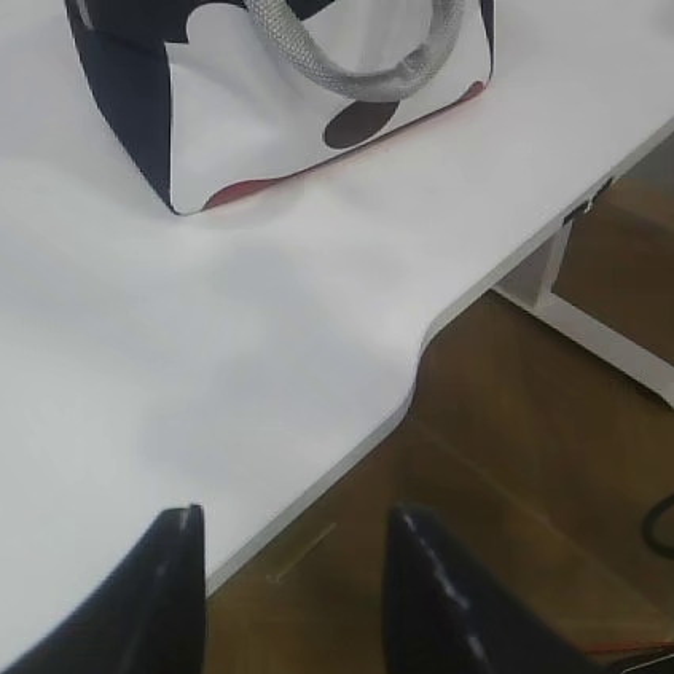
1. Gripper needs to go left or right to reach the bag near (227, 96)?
Left
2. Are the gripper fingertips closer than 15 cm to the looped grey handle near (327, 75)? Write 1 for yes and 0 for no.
0
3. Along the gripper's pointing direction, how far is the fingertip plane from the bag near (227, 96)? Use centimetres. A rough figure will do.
32 cm
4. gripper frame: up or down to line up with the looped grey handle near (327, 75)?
Up
